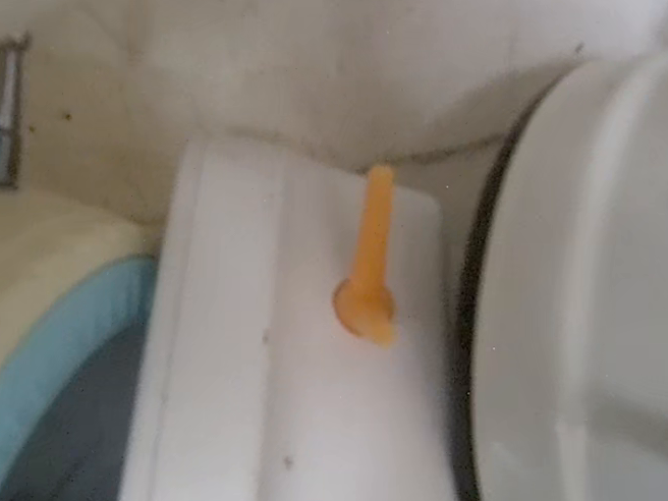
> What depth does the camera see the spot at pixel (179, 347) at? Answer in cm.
8
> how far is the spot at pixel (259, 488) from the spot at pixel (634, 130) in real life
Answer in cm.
5
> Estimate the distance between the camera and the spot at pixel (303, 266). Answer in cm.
9
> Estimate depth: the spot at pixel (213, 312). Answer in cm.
8
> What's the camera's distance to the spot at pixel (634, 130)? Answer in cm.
8
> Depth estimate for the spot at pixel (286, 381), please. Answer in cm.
8
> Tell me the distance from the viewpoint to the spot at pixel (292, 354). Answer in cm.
8
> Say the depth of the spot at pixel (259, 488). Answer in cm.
7
